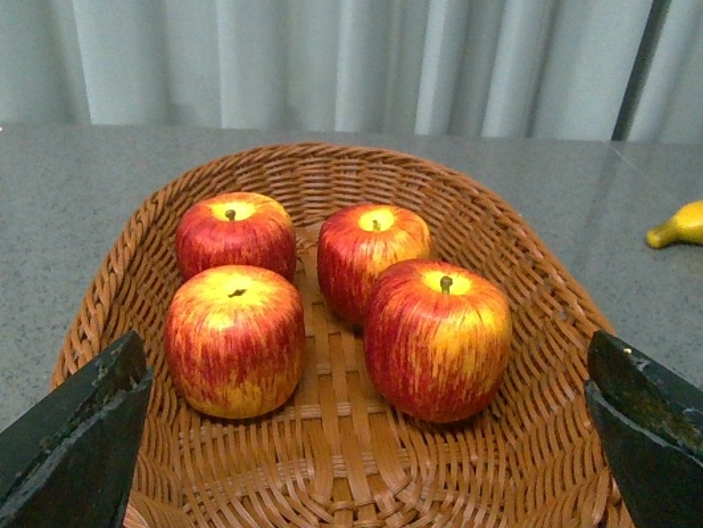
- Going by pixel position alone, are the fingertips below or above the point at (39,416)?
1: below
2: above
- 2: above
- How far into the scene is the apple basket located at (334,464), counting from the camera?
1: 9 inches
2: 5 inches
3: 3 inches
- 1: 9 inches
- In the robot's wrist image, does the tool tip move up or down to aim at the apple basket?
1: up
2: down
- 2: down
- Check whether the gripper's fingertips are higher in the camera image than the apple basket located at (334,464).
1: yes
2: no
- 1: yes
